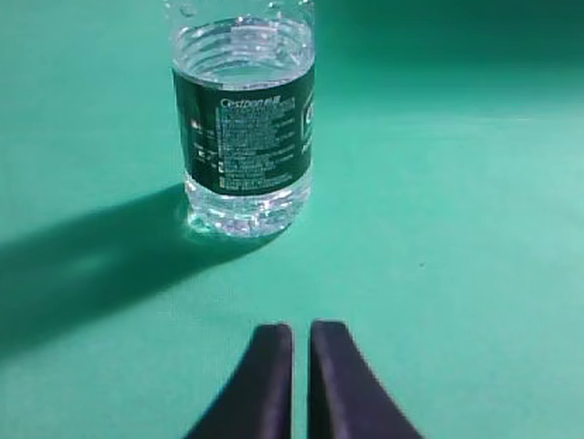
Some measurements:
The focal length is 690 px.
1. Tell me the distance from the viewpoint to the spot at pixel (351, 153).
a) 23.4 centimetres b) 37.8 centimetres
b)
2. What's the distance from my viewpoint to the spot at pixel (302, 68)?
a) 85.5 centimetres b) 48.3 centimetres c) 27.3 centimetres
c)
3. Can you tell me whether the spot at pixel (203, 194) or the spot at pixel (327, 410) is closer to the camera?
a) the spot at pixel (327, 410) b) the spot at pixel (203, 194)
a)
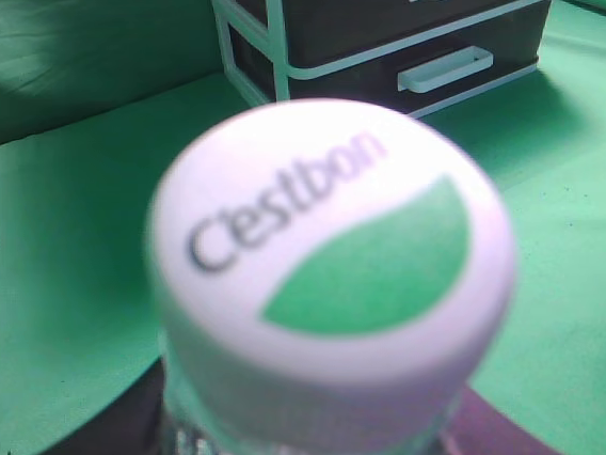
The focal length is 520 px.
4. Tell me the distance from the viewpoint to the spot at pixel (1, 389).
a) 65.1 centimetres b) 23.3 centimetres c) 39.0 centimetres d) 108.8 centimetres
c)
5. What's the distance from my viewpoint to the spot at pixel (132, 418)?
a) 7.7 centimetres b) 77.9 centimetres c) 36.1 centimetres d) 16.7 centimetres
a)
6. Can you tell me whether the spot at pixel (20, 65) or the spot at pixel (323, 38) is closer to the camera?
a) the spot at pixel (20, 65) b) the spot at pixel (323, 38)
b)
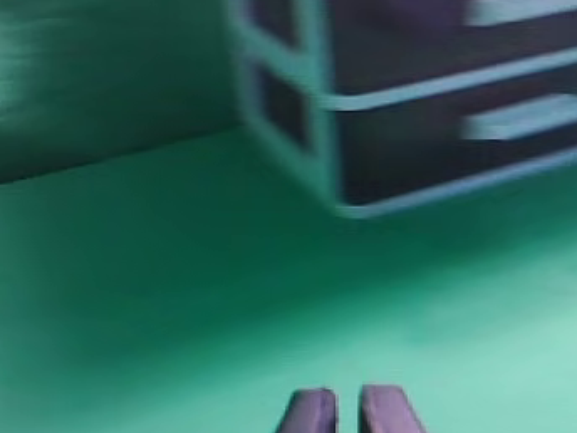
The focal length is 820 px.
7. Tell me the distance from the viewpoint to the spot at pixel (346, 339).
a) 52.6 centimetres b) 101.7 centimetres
a)
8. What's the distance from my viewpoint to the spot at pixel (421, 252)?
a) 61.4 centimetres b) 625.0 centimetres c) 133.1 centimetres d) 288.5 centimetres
a)
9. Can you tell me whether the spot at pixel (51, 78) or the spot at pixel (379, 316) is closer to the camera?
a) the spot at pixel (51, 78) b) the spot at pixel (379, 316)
b)
